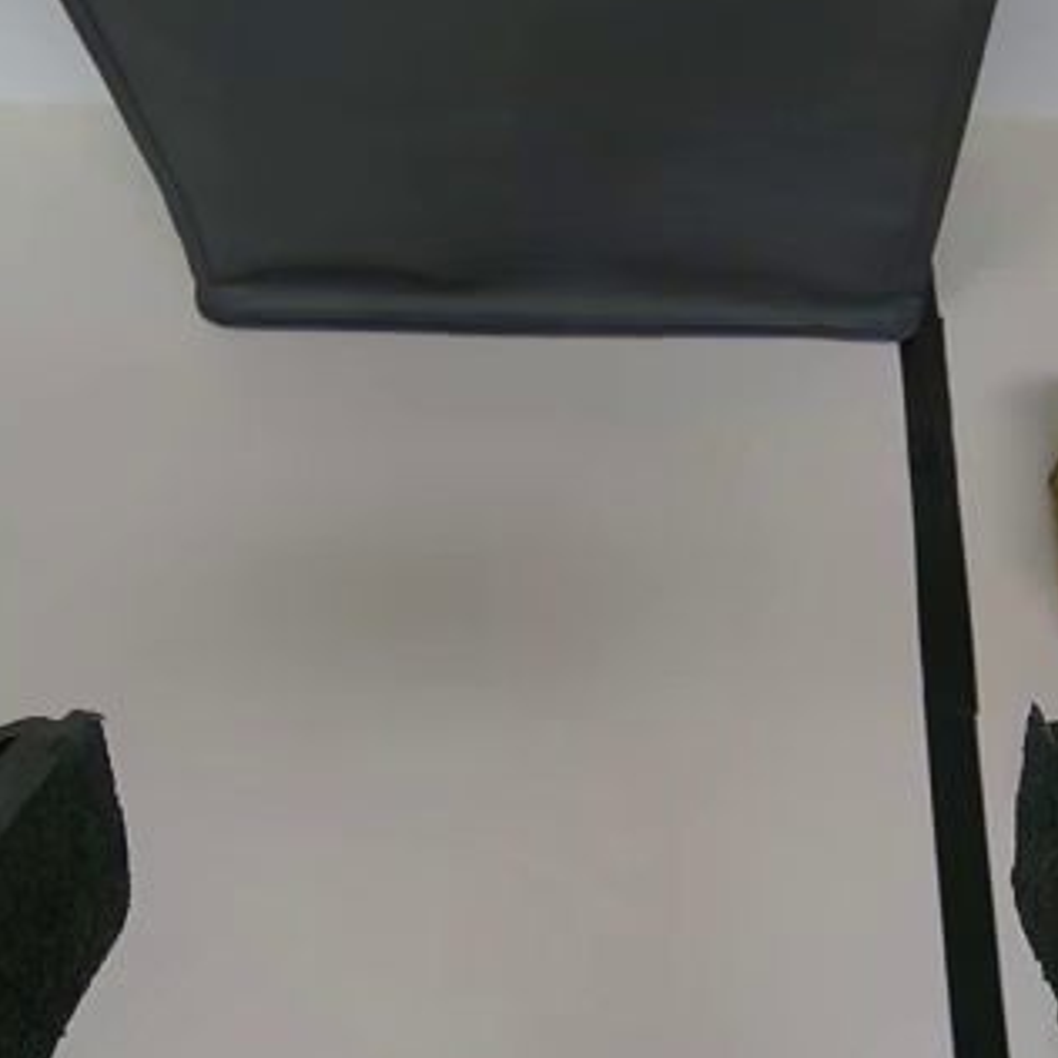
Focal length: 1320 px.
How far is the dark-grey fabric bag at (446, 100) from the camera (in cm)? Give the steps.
True size ≈ 29.2 cm
Edges: (115, 100), (969, 100)
Size in pixels = 969 − 115 = 854 px
Depth = focal length × true size ÷ size in pixels = 1320 × 29.2 ÷ 854 = 45.1 cm
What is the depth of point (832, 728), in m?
0.47
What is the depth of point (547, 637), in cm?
48.4
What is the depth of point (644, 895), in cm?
44.4
